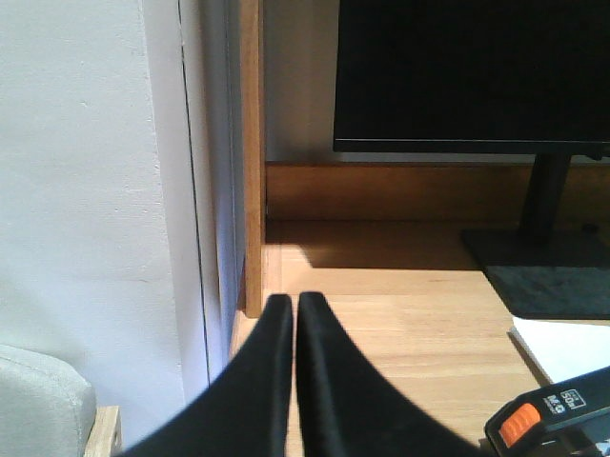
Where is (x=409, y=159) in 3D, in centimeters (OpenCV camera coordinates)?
(15.6, -6.5, 63.6)

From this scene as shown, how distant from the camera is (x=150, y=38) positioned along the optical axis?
1.167 feet

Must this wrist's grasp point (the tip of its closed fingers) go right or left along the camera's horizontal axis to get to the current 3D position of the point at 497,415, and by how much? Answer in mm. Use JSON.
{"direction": "right", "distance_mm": 138}

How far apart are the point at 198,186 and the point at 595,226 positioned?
0.532 metres

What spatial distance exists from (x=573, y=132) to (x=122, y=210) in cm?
40.9

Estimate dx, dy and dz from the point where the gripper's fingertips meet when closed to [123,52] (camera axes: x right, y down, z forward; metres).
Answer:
(-0.124, -0.143, 0.228)

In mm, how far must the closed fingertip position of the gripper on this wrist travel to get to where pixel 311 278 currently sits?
410

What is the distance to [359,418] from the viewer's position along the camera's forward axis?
67 millimetres

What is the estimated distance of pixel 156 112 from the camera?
1.233 ft

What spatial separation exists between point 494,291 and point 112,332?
389mm

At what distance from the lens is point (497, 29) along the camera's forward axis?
0.406 m

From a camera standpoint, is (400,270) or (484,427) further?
(400,270)

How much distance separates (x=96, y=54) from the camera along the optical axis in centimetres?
34.8

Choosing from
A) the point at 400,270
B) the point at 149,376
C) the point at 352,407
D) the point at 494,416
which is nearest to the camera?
the point at 352,407

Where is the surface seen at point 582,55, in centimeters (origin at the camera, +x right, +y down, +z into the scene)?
(25.2, -13.2, 41.4)

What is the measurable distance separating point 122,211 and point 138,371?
17.4cm

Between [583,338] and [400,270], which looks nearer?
[583,338]

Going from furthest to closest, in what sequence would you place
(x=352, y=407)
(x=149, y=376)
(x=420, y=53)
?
(x=149, y=376)
(x=420, y=53)
(x=352, y=407)

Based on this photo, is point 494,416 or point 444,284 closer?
point 494,416

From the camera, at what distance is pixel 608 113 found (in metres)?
0.432

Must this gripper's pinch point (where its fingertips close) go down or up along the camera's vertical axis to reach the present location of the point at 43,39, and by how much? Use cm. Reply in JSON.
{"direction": "up", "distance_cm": 15.1}

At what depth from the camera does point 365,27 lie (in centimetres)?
40.7

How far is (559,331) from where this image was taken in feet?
1.412

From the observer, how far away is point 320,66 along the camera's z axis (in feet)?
2.024

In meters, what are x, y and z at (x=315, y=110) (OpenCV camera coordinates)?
(0.031, -0.131, 0.639)

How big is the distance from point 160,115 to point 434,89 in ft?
0.784
